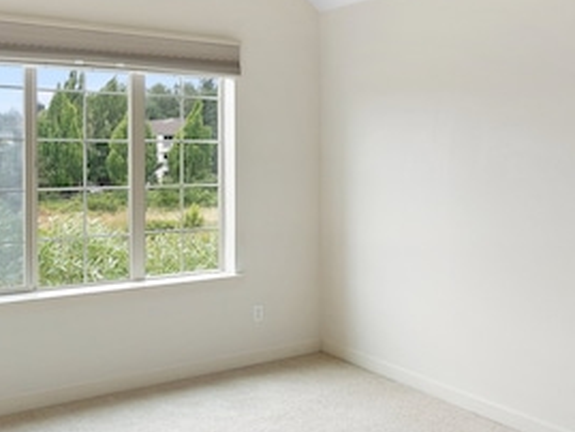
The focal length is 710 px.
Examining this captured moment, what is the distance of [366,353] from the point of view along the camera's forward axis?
455cm

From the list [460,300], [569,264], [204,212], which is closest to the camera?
[569,264]

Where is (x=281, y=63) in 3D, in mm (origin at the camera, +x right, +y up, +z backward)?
(-35, 1009, -4620)

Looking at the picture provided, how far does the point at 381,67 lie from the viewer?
13.9 feet

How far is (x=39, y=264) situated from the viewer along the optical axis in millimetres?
4057

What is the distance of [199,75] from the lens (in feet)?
14.3

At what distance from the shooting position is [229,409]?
391cm

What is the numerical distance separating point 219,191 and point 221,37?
98 centimetres

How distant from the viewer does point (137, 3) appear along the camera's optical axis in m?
4.07

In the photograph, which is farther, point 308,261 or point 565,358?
point 308,261

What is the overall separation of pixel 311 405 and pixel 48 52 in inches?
91.7

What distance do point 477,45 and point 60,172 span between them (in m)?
2.37

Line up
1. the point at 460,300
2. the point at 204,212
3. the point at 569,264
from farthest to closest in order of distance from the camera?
the point at 204,212
the point at 460,300
the point at 569,264

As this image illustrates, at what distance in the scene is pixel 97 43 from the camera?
12.9 ft

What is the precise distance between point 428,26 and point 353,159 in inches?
40.4

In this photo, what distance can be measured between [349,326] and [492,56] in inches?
79.7

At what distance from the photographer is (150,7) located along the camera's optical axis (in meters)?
4.11

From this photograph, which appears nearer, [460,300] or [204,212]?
[460,300]

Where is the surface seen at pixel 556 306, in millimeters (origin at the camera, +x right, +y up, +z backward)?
(1264, -420, -3292)

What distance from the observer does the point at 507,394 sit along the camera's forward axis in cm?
359

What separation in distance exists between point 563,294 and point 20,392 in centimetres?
280

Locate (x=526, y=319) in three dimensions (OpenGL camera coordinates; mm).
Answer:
(1172, -499, -3451)
